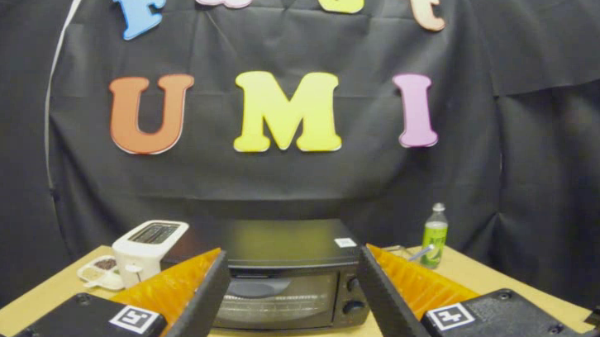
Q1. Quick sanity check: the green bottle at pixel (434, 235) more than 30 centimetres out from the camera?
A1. Yes.

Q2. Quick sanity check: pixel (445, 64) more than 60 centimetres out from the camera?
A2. Yes.

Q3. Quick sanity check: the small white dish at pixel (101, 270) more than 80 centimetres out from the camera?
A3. No.

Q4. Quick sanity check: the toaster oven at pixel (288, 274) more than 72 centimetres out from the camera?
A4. No.

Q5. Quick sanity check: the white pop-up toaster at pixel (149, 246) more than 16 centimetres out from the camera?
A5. Yes.

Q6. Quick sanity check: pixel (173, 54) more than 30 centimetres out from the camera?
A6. Yes.

